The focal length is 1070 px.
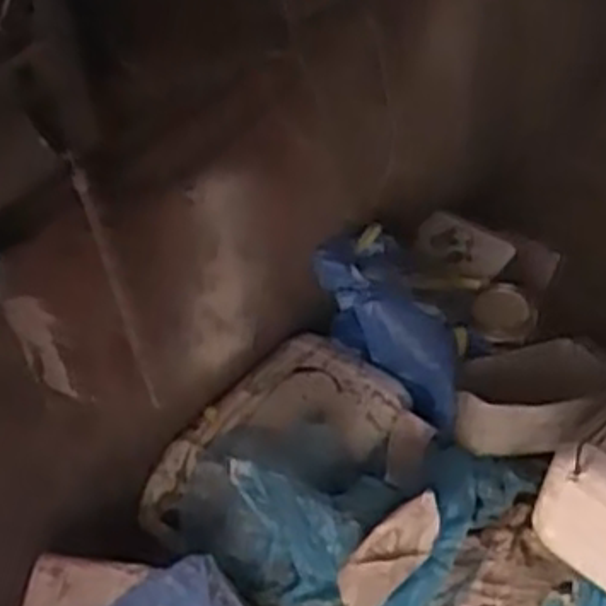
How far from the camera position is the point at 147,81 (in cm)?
117.8

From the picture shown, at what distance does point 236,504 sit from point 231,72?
1.701 feet

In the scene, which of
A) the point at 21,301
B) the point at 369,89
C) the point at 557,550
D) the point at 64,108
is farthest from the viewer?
the point at 369,89

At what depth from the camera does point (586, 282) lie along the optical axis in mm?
1778

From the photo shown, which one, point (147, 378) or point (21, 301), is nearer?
point (21, 301)

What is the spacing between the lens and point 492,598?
1354mm

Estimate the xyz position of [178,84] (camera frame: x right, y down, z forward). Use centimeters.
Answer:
(-13.8, -24.5, 121.2)

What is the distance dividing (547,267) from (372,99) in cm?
46.4

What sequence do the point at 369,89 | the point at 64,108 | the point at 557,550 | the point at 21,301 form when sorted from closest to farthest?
1. the point at 64,108
2. the point at 21,301
3. the point at 557,550
4. the point at 369,89

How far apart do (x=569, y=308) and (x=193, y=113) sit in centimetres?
82.4

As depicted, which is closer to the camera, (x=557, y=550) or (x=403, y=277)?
(x=557, y=550)

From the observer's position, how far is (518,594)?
4.438ft

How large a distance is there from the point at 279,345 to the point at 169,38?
0.519 meters

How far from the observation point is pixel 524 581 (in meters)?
1.359

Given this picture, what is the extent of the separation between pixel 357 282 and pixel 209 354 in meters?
0.245

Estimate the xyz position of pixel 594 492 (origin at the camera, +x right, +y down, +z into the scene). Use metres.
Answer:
(0.339, 0.221, 1.233)

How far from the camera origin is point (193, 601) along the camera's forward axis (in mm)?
1237

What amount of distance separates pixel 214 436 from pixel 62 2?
621mm

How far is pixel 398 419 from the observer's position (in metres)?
1.431

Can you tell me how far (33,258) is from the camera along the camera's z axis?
3.645 ft

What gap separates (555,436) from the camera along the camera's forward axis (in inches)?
55.57

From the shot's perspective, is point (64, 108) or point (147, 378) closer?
point (64, 108)

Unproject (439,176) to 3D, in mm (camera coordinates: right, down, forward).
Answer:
(213, -197, 1651)
